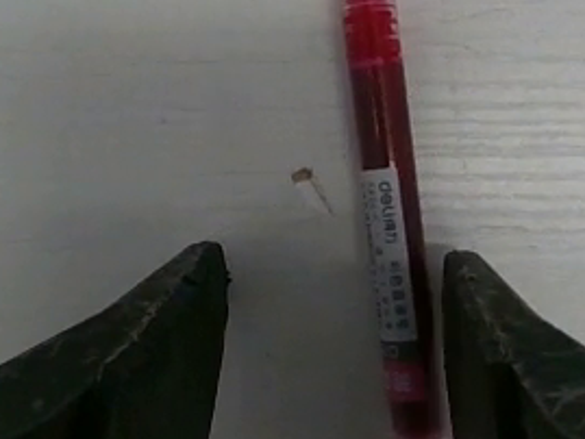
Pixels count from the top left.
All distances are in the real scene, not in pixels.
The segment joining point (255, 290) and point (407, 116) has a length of 0.041 metres.
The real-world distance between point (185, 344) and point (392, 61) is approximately 0.058 metres.
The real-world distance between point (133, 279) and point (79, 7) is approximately 0.049 metres.
